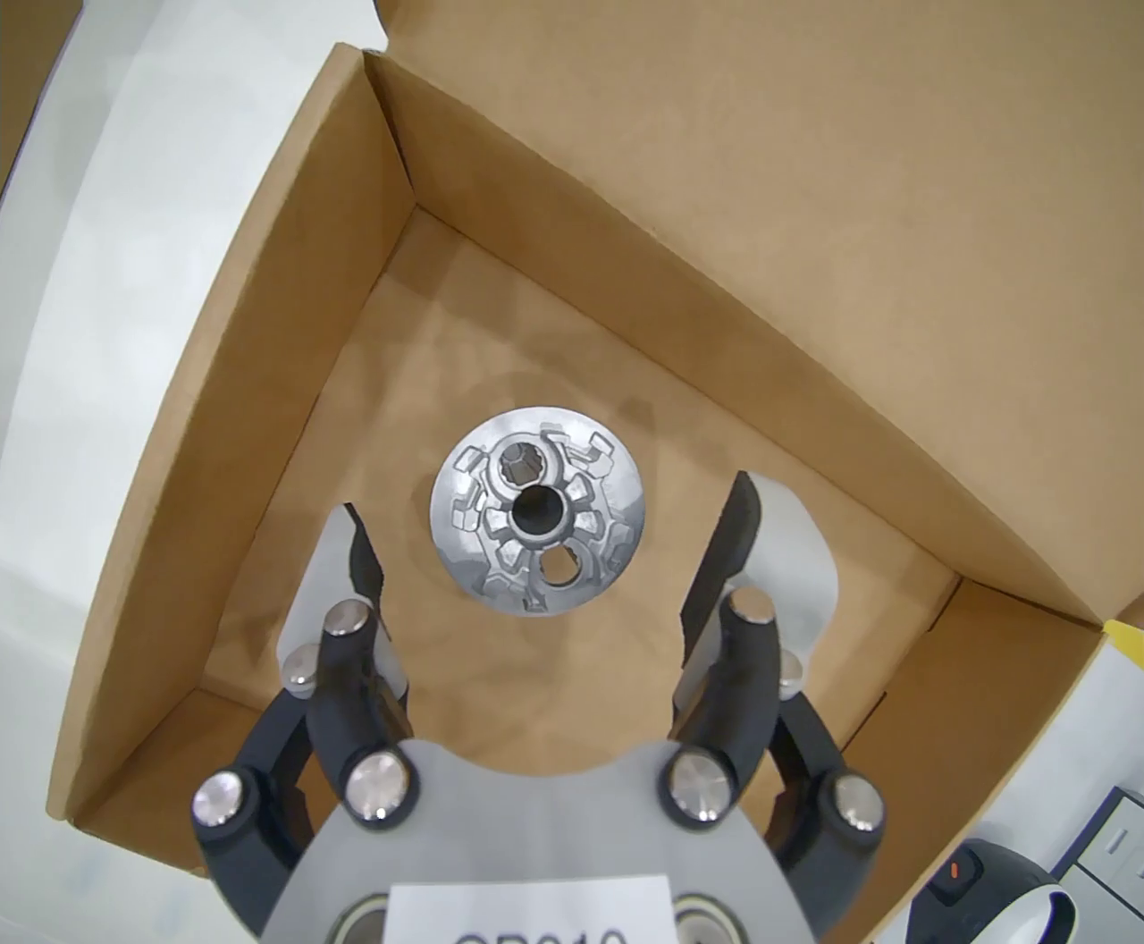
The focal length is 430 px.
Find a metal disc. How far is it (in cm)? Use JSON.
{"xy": [536, 511], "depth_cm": 11.2}
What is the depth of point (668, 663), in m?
0.19
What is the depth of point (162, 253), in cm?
13.5
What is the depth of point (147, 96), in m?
0.12
